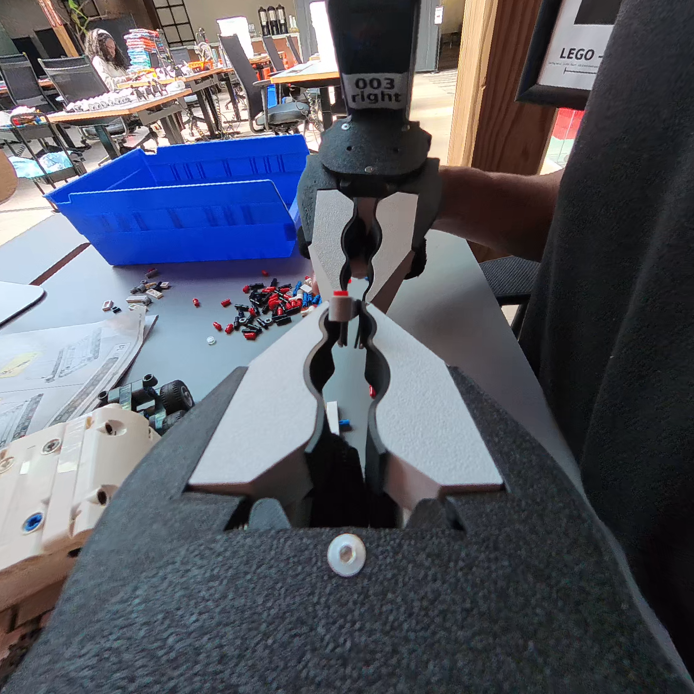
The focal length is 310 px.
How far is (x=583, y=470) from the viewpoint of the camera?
19.3 centimetres

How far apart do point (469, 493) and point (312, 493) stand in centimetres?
14.5

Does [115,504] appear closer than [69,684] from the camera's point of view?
No

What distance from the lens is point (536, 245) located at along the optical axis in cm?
30.8

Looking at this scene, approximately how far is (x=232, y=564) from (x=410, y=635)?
2.8 cm

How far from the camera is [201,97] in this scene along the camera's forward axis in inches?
146.15

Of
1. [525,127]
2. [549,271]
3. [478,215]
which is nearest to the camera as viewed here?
[549,271]

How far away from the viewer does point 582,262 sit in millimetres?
193

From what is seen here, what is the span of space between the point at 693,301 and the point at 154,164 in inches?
26.74

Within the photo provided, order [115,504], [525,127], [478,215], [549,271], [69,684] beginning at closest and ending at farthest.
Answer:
1. [69,684]
2. [115,504]
3. [549,271]
4. [478,215]
5. [525,127]

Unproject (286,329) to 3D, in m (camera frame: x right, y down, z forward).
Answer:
(-0.062, -0.018, 0.320)

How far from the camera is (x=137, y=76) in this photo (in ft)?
10.407

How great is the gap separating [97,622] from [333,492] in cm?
15.4

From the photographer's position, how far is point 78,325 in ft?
1.165

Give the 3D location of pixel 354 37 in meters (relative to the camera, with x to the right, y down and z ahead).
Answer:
(0.004, -0.155, 0.152)

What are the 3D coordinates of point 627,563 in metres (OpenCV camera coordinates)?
(0.149, 0.115, 0.165)

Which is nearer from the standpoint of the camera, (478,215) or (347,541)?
(347,541)

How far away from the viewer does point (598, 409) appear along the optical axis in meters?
0.175

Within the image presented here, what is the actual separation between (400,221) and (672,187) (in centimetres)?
12.7

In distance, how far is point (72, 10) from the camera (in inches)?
192.63

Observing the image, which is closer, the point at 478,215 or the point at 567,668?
the point at 567,668

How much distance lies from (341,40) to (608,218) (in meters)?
0.173

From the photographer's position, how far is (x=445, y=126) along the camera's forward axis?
3552 mm
